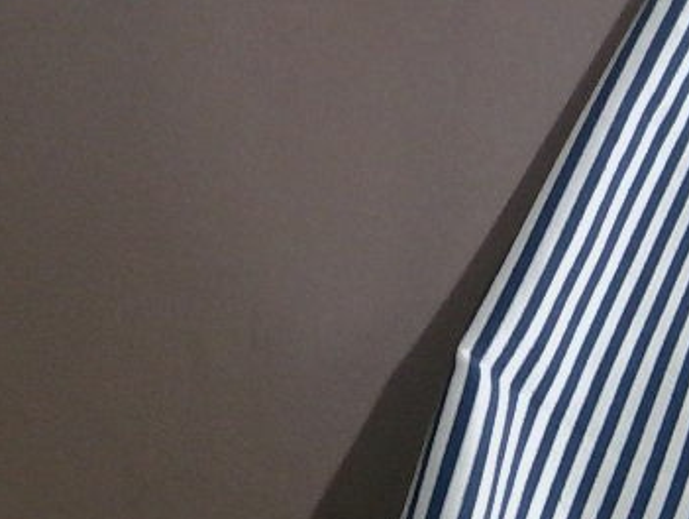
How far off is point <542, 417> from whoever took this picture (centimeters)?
21 cm from the camera.
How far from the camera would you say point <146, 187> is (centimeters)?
It's roughly 21 cm from the lens.
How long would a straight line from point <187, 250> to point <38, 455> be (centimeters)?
~6 cm
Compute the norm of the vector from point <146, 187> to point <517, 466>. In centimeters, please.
~10 cm
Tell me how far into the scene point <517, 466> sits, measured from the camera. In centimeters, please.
Roughly 20 cm.
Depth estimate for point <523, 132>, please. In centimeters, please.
Its depth is about 22 cm.
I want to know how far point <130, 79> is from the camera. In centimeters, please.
21 cm, roughly.
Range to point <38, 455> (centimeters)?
Close to 19 cm.
